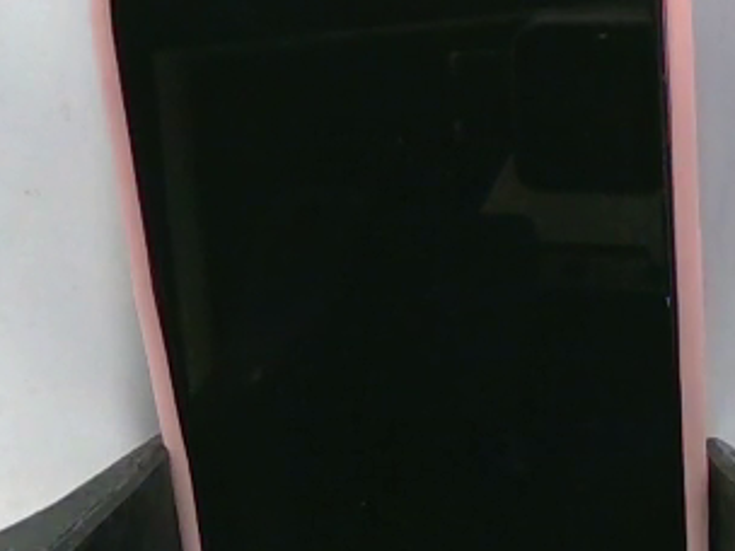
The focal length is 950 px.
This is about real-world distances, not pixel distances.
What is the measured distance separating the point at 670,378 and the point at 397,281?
4.0 centimetres

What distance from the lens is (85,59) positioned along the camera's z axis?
0.138 meters

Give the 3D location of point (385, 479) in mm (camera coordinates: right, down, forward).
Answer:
(3, 29, 135)

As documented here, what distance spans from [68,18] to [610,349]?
3.45 inches

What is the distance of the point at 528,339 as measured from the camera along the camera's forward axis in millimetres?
129

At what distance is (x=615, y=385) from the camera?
5.07 inches

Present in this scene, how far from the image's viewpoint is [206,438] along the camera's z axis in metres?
0.137

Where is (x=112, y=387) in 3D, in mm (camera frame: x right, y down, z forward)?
(-40, 18, 151)

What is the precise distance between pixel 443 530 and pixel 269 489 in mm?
26

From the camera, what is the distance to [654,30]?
12.1cm

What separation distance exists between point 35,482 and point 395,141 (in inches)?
3.22

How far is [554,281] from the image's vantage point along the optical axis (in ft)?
0.420

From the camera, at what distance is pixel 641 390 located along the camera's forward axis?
0.129 metres

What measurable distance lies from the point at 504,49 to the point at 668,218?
3.1 centimetres

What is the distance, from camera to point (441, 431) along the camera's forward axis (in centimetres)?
13.2

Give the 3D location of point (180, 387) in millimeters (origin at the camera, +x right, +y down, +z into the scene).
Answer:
(-26, 16, 136)

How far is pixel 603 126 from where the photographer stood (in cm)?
12.4
